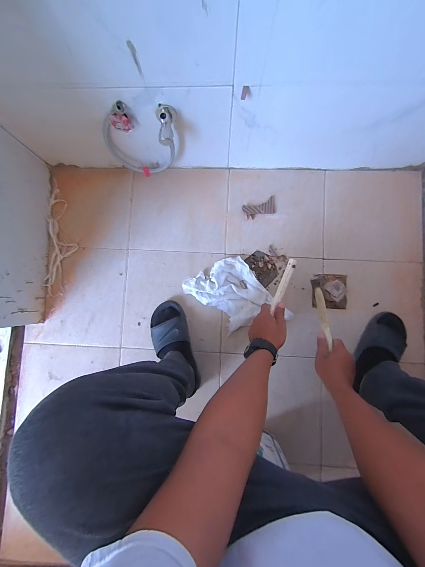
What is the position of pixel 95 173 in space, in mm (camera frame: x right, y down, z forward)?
(-373, -353, 753)

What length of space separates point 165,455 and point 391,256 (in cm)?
79.4

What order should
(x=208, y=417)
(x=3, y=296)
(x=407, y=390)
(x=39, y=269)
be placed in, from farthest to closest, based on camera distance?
(x=39, y=269) > (x=3, y=296) > (x=407, y=390) > (x=208, y=417)

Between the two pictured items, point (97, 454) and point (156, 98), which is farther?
point (156, 98)

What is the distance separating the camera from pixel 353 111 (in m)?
0.54

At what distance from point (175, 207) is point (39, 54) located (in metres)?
0.41

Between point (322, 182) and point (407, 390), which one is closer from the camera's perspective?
point (407, 390)

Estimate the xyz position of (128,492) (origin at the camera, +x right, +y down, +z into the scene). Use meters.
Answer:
(-0.080, 0.200, 0.225)

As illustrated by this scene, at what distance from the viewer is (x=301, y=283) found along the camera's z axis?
71.1 centimetres

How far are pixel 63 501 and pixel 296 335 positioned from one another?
61.9 centimetres

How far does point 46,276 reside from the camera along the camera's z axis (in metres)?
0.71

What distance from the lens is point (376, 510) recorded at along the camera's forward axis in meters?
0.32

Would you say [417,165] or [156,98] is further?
[417,165]

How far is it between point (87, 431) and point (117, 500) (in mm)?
70

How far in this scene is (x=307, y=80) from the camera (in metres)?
0.46

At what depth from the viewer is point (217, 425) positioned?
0.31 meters

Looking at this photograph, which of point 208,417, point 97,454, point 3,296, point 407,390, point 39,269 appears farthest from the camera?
point 39,269

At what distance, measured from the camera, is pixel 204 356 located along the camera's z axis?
0.70 m

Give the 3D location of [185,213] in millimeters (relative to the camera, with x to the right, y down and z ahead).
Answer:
(-87, -221, 745)

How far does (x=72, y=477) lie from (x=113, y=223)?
66.5 cm

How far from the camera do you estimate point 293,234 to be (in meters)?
0.73

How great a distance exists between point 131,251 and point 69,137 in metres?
0.35

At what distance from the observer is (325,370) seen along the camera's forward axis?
1.712 ft
